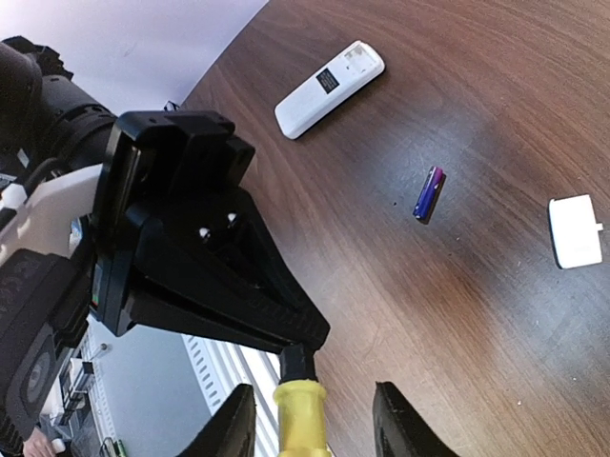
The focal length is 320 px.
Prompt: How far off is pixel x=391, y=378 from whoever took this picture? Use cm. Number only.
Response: 22.8

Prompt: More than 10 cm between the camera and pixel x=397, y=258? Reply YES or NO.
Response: YES.

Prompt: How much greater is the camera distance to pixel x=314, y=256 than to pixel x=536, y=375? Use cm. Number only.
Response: 13.3

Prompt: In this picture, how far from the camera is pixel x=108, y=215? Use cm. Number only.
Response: 10.3

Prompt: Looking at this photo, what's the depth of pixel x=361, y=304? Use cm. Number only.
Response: 26.0

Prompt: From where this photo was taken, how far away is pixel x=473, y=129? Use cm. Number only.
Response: 23.7

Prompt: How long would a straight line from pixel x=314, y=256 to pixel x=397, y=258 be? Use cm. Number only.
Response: 8.2

